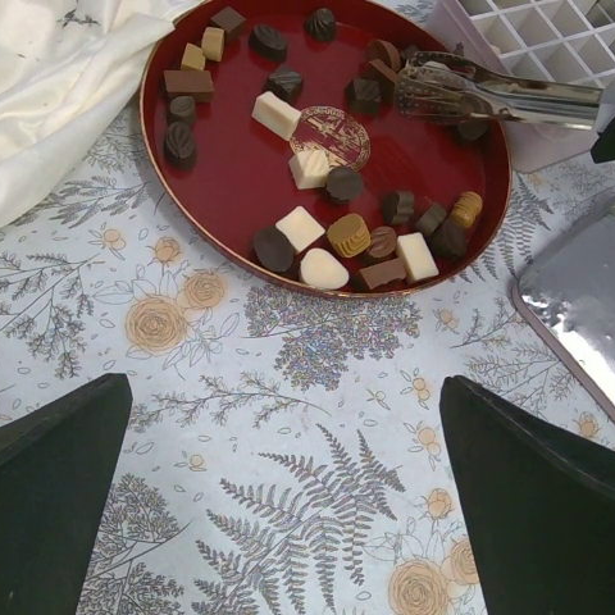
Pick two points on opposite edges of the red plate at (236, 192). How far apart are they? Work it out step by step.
Physical size ≈ 29.5 cm
Edges: (147, 148), (506, 148)
Size in the image = 506 - 147 = 359 px
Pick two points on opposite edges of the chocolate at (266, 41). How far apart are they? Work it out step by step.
Physical size ≈ 3.5 cm
Edges: (251, 31), (286, 55)
Size in the image = √((286 - 251)² + (55 - 31)²) = 42 px
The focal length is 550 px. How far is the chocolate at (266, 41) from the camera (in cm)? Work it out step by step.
Distance = focal length · physical size / size in the image = 550 · 3.5 / 42 = 45.8 cm
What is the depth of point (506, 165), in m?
0.46
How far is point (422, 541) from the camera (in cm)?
34.8
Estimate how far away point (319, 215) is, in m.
0.42
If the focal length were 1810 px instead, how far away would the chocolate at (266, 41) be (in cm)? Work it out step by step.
Distance = focal length · physical size / size in the image = 1810 · 3.5 / 42 = 150.8 cm
